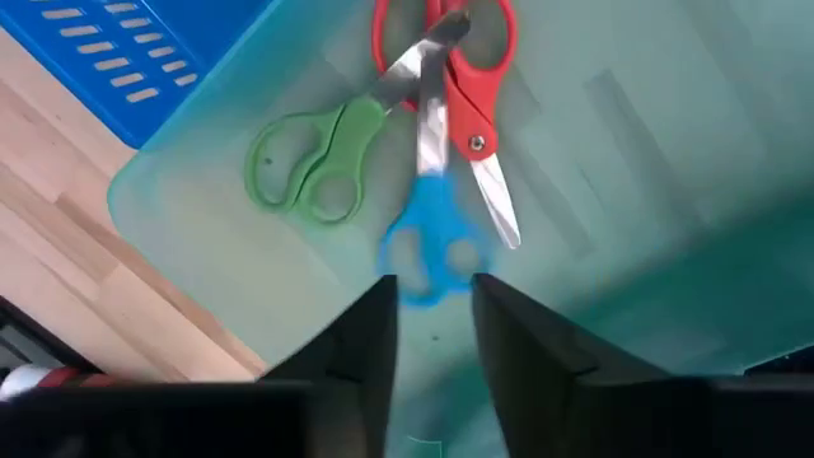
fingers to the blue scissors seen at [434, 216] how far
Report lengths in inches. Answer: approx. 3.6 inches
